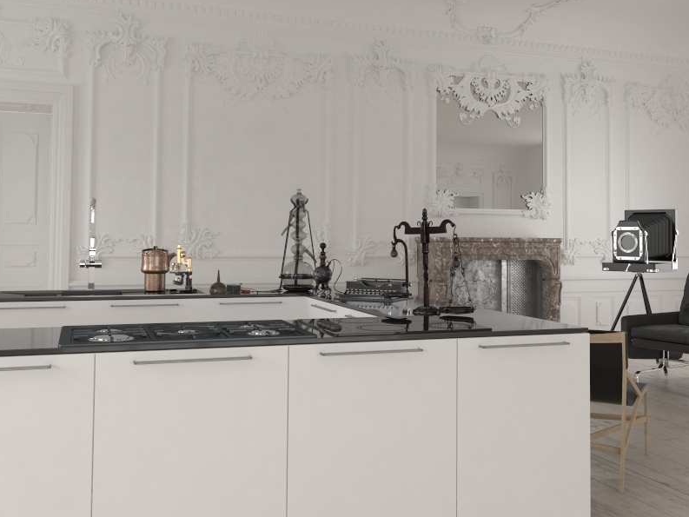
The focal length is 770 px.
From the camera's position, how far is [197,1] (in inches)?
289

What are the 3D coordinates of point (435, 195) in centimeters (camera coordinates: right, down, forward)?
(98, -67, 820)

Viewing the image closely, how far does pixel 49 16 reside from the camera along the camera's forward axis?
6.94 meters

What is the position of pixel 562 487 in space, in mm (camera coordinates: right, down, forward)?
(833, 872, 2982)

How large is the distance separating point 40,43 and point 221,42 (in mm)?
1648

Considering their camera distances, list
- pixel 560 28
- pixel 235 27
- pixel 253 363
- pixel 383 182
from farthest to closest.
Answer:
1. pixel 560 28
2. pixel 383 182
3. pixel 235 27
4. pixel 253 363

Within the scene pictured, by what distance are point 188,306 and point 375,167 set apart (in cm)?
389

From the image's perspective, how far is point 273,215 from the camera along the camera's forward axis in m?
7.67

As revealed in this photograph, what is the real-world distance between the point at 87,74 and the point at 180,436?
5417mm

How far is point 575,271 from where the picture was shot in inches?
348

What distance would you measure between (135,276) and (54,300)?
3.00 m

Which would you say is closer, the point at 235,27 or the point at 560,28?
the point at 235,27

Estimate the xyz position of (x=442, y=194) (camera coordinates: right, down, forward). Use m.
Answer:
(1.06, -0.70, 8.25)

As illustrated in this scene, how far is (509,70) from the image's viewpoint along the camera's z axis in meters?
8.47

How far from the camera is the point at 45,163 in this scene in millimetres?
7503

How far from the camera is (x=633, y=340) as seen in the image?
638 cm

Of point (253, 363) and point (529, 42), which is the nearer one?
point (253, 363)

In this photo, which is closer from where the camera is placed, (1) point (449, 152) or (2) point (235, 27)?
(2) point (235, 27)

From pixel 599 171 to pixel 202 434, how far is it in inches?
292

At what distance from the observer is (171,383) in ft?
8.19

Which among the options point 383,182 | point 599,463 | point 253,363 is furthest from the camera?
point 383,182

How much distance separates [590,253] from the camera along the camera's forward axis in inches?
350

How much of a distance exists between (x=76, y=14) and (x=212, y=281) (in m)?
2.79
